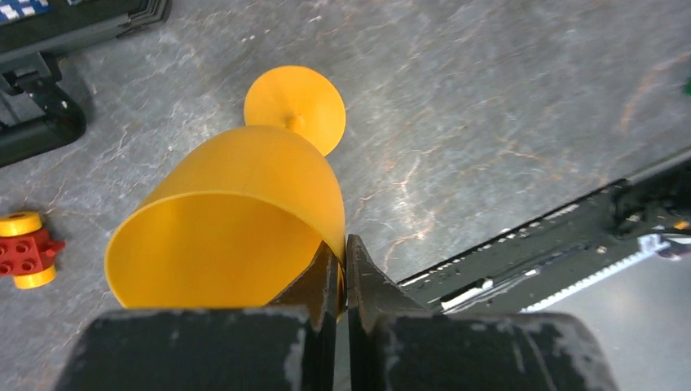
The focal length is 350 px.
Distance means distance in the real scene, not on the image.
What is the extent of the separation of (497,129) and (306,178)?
1.025 ft

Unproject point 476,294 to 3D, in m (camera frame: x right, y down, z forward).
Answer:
(0.155, 0.121, 0.435)

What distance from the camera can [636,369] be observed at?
0.56 metres

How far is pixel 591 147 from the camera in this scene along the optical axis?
0.41m

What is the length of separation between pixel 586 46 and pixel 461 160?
18.2 cm

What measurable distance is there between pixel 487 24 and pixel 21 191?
450 millimetres

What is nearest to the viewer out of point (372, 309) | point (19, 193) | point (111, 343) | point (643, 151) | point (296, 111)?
point (111, 343)

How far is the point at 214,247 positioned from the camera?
6.55 inches

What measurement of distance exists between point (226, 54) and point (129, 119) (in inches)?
3.92

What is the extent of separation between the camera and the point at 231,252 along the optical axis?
170 millimetres

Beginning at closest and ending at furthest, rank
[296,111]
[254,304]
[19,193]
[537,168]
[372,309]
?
[372,309] < [254,304] < [296,111] < [19,193] < [537,168]

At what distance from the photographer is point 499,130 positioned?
381 millimetres

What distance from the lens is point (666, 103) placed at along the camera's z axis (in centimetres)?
42.1

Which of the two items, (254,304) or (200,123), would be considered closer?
(254,304)

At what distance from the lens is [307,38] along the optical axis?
313mm

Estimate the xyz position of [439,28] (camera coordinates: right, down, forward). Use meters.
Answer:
(0.085, -0.161, 0.336)

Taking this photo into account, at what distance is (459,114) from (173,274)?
1.018ft

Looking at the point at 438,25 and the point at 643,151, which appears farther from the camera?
the point at 643,151

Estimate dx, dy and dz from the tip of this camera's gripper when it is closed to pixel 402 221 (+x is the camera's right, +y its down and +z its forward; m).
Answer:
(0.058, 0.008, 0.237)

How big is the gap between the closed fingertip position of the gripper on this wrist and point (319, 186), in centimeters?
2.9

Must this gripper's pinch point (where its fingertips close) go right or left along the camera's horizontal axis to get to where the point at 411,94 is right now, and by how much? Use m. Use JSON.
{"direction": "right", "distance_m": 0.062}

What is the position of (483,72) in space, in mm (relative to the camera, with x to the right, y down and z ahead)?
(135, -127, 358)

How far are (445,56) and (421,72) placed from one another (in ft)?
0.09

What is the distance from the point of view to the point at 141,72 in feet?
0.96

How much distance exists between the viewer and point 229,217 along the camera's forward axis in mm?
176

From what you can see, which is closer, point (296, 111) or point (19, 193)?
point (296, 111)

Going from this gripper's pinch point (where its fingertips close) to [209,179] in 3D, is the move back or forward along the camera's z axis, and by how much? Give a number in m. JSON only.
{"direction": "back", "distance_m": 0.038}
